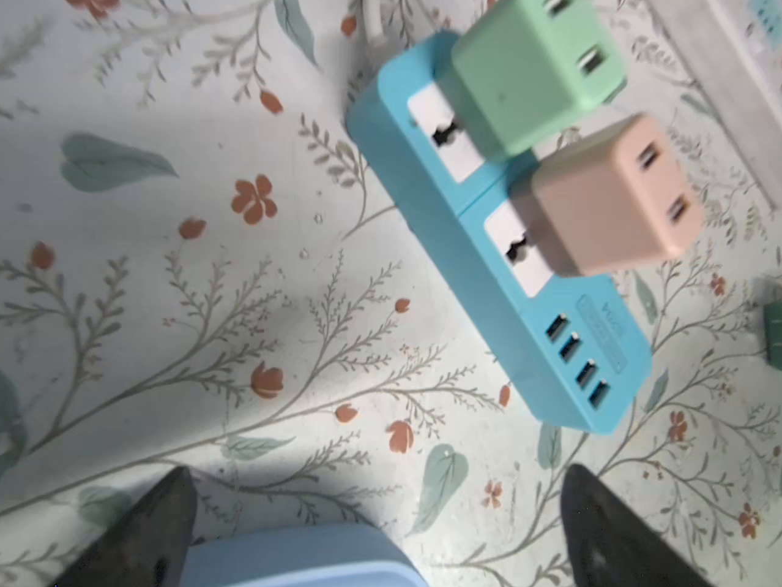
Which vertical edge of the picture, left or right, is furthest from the green cube adapter at [533, 68]?
left

Reading the photo as a north-up map, which of the green cube adapter at [533, 68] or the plug at [606, 201] would you reach first when walking in from its southern edge?
the plug

If a printed copy of the photo were rotated by 180 degrees twice, where would the green cube adapter at [533, 68] be, left or right?
right

From the camera's point of view, which way should the gripper move to reach the plug at [606, 201], left or right?
right

In a coordinate system for this image where y increases upward, would the plug at [606, 201] get a lower y value than the green cube adapter at [533, 68]?
yes

